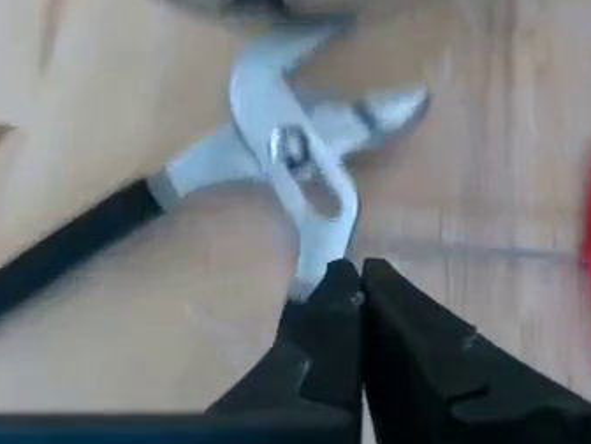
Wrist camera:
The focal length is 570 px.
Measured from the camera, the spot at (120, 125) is 19 cm away.
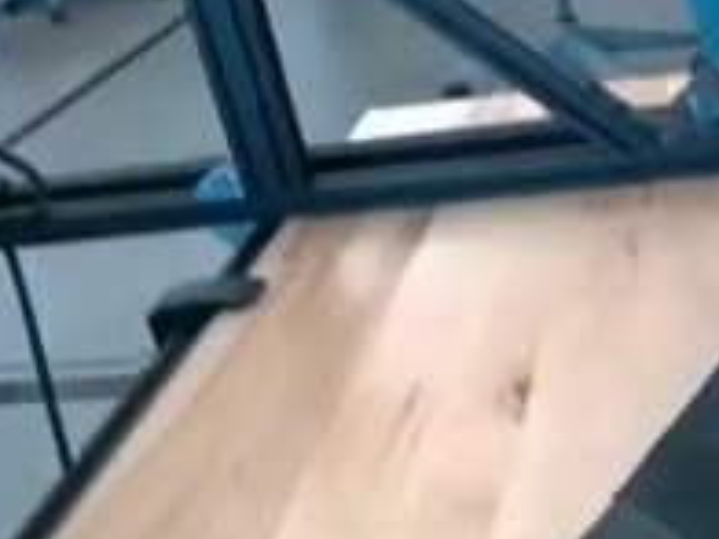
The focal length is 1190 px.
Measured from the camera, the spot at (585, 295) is 59 cm away.
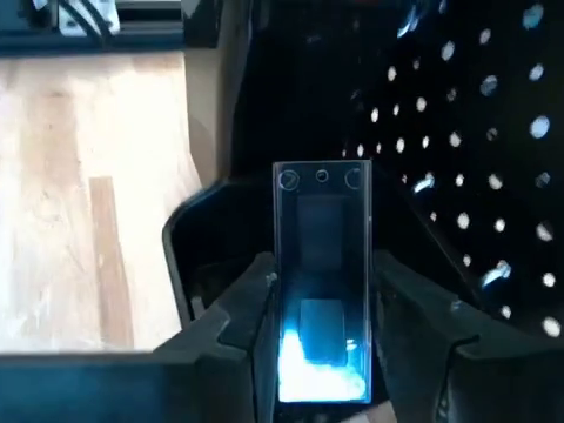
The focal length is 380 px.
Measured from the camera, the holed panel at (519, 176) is 13 cm away.
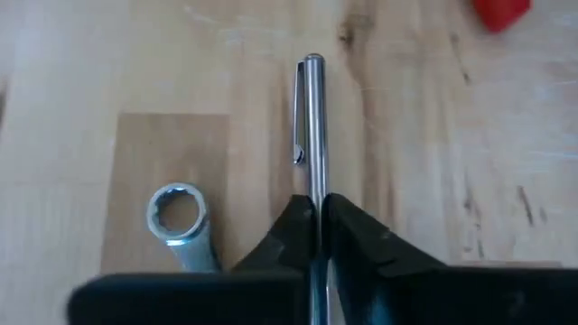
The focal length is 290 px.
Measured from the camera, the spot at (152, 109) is 9 cm away.
